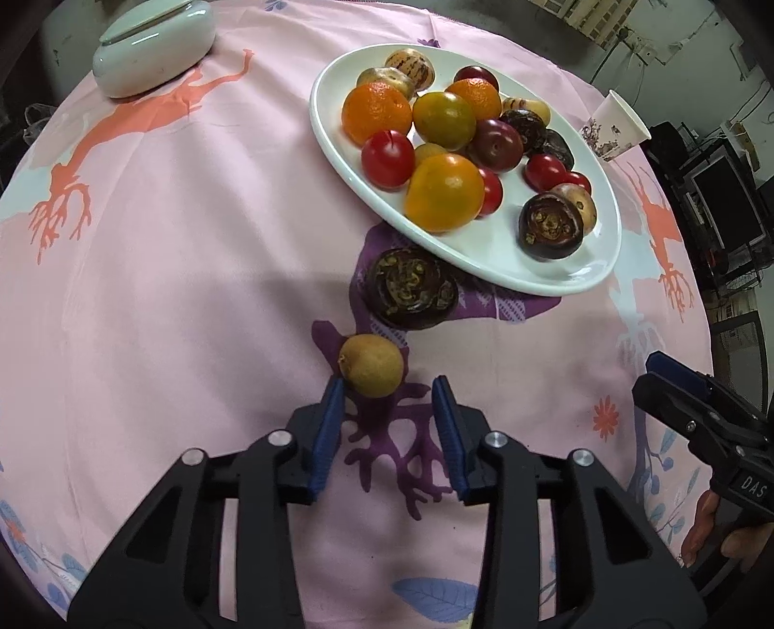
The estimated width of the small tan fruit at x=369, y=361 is 1.1 in.
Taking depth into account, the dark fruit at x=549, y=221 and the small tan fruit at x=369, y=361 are 5.2 in apart.
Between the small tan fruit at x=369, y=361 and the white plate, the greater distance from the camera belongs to the white plate.
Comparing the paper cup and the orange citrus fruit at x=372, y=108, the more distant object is the paper cup.
